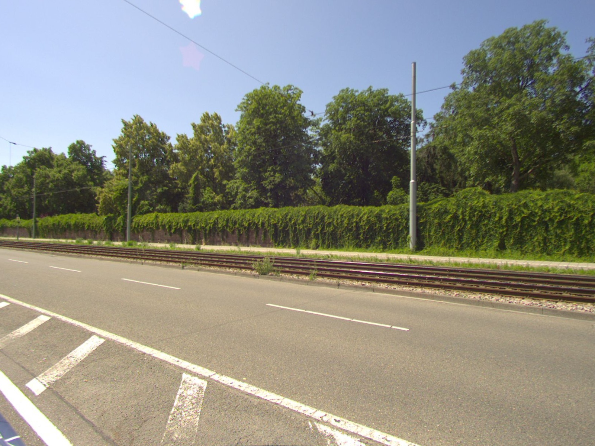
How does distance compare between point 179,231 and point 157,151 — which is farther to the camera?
point 157,151

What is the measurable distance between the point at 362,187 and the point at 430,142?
1145 cm

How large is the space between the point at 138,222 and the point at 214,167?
37.4ft

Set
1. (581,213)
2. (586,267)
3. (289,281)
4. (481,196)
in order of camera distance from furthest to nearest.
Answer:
(481,196)
(581,213)
(586,267)
(289,281)

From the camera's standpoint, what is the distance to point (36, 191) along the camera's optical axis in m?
60.7

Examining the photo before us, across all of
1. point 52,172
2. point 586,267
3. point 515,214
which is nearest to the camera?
point 586,267

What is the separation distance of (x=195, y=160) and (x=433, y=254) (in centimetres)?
3408

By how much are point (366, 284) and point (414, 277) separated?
1962mm

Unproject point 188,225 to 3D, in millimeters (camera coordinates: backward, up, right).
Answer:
(-33603, -233, -10014)

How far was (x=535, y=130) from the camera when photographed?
2340 cm

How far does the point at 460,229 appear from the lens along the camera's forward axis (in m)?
19.7

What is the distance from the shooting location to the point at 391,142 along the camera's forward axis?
107 ft

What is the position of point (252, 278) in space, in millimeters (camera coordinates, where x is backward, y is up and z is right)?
(-11809, -1743, -1455)

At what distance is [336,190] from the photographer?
3121 centimetres

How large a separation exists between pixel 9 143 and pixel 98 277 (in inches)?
516

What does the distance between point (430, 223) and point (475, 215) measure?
2.23 metres

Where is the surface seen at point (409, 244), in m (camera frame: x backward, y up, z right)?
(-21.08, -1.15, 6.24)

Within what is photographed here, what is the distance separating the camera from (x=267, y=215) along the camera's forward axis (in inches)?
1102

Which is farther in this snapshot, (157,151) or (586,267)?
(157,151)

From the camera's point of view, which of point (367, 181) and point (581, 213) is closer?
point (581, 213)

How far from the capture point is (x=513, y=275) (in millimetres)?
12996

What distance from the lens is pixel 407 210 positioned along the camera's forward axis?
70.6ft

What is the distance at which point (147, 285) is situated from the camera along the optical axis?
9939 mm
